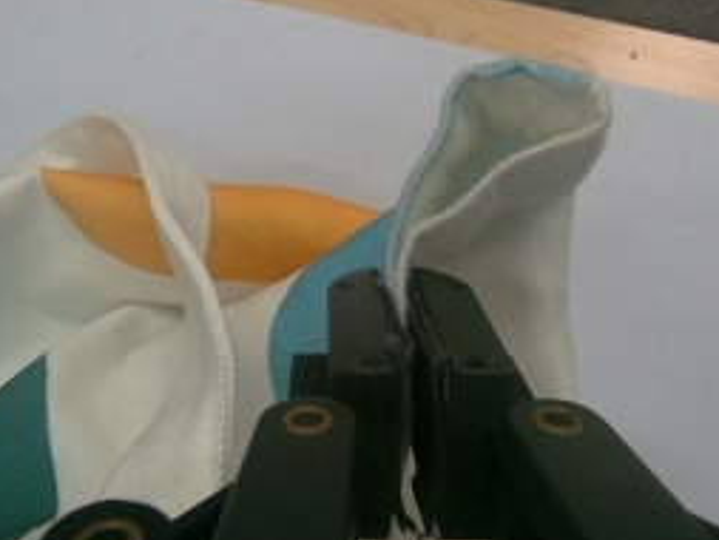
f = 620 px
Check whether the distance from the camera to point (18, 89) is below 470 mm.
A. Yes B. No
A
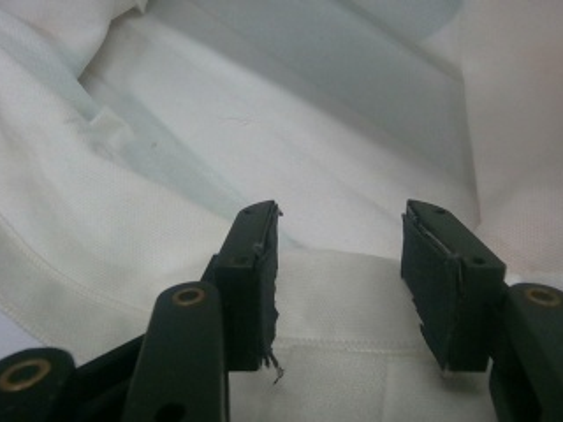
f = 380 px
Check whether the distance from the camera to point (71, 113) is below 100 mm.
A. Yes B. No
B
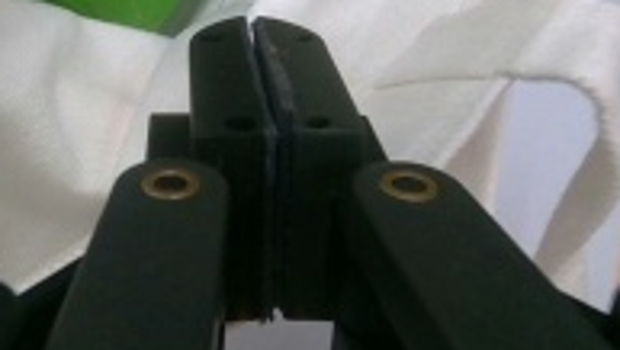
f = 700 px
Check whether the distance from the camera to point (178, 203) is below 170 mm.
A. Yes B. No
A
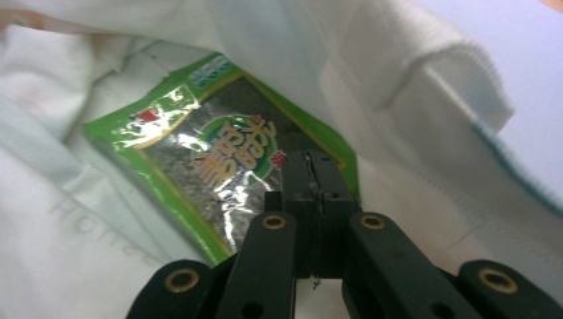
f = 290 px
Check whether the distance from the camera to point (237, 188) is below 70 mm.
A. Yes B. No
B
